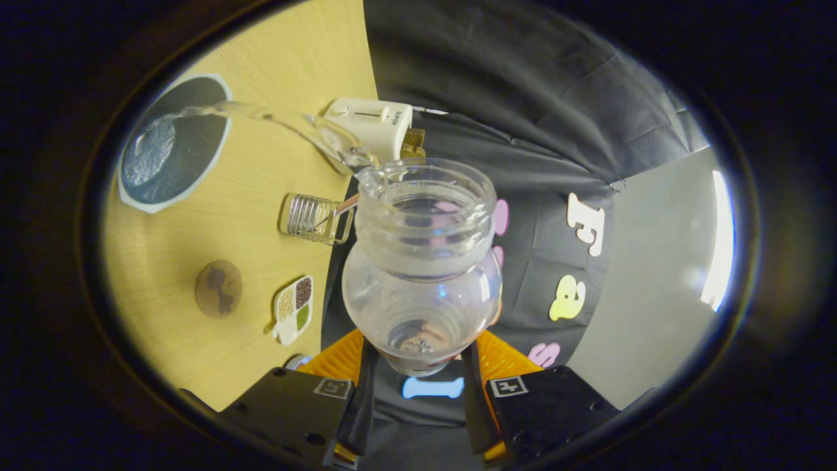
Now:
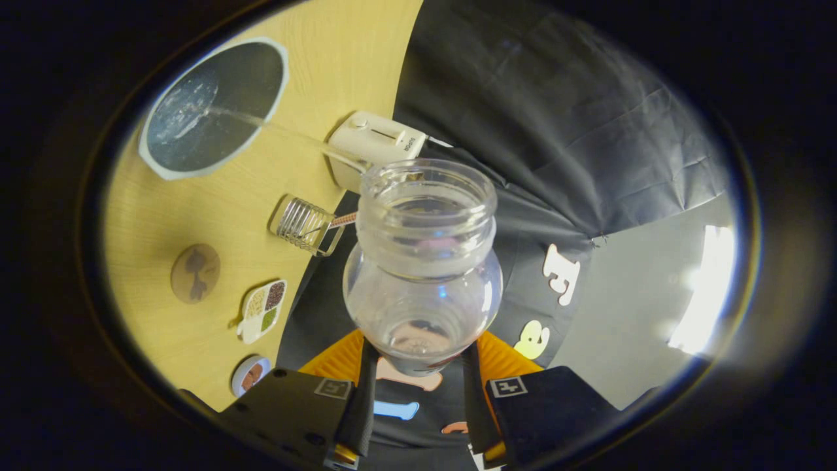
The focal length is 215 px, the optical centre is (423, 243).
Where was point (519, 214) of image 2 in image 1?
[532, 167]
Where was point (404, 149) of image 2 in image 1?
[392, 123]
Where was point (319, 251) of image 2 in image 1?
[335, 240]
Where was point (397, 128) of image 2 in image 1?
[381, 106]
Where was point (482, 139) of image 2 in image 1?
[475, 100]
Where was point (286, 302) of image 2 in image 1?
[316, 297]
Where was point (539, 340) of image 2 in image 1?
[575, 296]
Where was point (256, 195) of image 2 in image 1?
[257, 202]
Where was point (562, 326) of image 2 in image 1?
[597, 278]
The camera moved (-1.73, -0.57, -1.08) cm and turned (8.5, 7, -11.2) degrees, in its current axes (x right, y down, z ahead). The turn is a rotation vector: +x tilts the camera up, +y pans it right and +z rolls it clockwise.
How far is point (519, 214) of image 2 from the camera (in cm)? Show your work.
Match in image 1: (532, 167)
Lens distortion: too large to triangulate
Depth by eye ~ 98.6 cm
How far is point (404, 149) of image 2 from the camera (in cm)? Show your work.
Match in image 1: (392, 123)
Lens distortion: too large to triangulate
Depth by eye ~ 37.4 cm
